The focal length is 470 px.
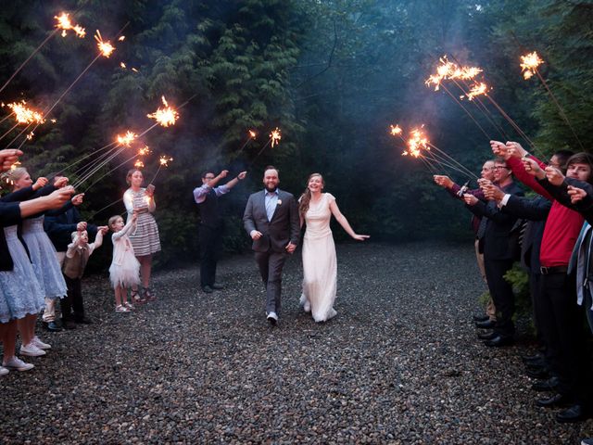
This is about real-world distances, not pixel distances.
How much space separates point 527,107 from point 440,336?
12959 millimetres

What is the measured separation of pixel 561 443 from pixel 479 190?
14.1 feet

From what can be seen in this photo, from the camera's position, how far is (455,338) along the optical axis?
6.27 m

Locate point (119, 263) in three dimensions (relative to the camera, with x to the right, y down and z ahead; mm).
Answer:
(-2980, 696, 7902)

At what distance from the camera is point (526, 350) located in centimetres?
571

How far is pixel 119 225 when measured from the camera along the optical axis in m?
7.96

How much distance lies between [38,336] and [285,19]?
11.5m

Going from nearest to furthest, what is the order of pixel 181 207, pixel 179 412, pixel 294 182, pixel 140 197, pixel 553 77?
pixel 179 412 < pixel 140 197 < pixel 553 77 < pixel 181 207 < pixel 294 182

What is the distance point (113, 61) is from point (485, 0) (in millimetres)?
13809

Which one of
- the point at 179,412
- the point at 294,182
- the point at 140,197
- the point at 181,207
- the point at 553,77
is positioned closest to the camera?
the point at 179,412

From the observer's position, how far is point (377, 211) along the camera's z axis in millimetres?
18297

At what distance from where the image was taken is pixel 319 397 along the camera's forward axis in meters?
4.60

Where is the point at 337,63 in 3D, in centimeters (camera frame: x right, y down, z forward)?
(152, -587, 1728)

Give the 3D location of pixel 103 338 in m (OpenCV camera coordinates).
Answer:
(-2.73, 1.64, 6.61)

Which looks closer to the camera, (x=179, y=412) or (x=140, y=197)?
(x=179, y=412)

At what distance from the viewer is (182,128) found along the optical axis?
1281 centimetres

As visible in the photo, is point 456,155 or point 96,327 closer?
point 96,327

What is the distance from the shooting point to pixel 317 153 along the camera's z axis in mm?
17984

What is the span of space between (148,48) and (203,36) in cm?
143

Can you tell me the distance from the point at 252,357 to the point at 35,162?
26.4ft

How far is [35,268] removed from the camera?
18.7 ft

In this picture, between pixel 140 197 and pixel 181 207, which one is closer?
pixel 140 197

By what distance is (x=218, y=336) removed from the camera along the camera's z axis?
21.9 ft
